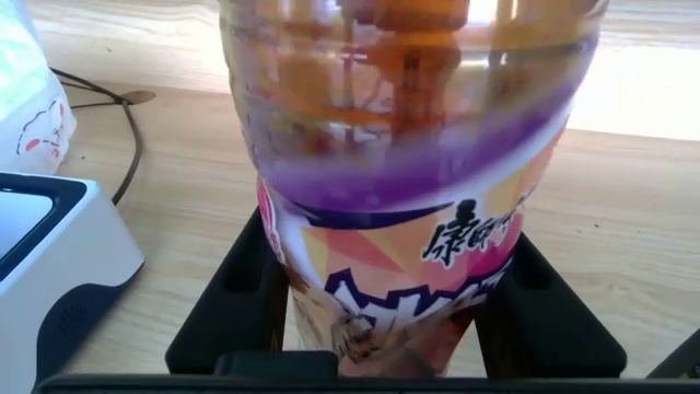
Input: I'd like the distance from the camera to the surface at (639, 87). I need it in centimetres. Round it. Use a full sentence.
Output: From where the picture was taken, the surface at (639, 87) is about 36 cm away.
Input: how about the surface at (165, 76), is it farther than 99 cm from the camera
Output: no
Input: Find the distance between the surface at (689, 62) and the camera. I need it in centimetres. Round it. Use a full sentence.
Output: The surface at (689, 62) has a depth from the camera of 34 cm.
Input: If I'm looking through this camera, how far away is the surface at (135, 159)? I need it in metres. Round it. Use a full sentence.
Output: From the lens, the surface at (135, 159) is about 0.34 m away.
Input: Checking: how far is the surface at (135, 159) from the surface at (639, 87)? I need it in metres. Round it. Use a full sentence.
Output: The distance of the surface at (135, 159) from the surface at (639, 87) is about 0.50 m.
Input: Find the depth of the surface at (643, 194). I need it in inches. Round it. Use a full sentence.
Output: The surface at (643, 194) lies at roughly 12 in from the camera.
